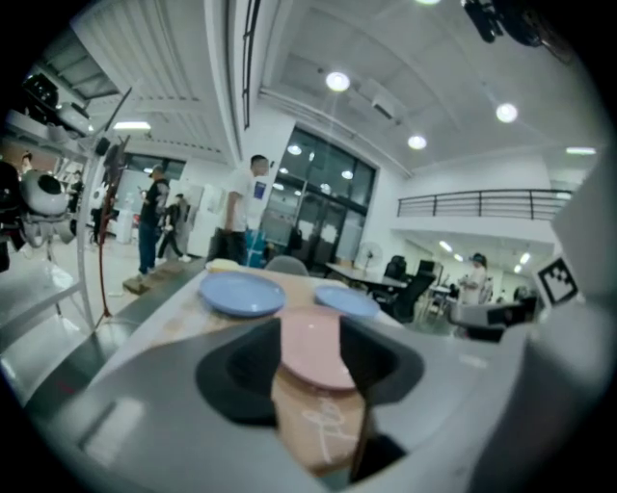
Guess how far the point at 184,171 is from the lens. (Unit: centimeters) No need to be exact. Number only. 270
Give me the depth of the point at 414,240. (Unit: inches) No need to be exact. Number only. 217
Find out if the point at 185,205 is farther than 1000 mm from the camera Yes.
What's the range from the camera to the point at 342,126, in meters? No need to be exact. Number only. 3.63
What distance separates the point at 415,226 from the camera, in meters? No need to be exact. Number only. 4.21
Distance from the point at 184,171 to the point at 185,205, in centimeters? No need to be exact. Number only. 109
